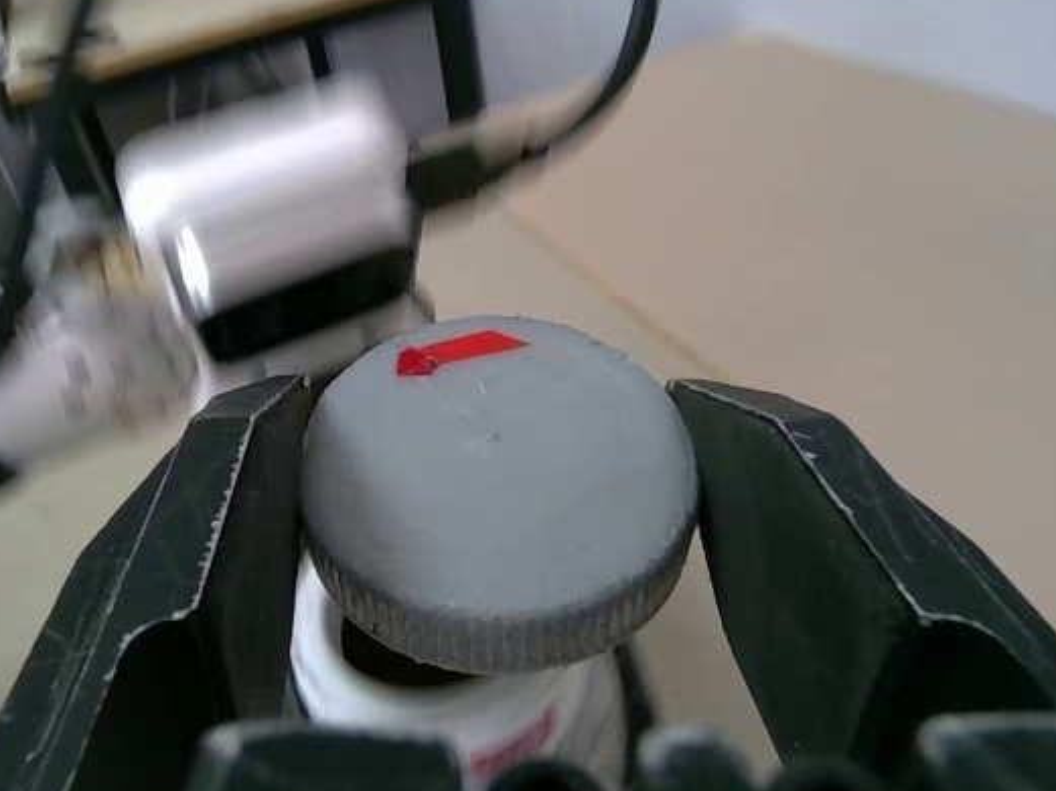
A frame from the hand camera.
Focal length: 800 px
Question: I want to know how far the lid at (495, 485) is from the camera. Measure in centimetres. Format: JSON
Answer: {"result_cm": 8.7}

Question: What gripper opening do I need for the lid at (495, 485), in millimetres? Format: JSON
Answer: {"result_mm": 42}

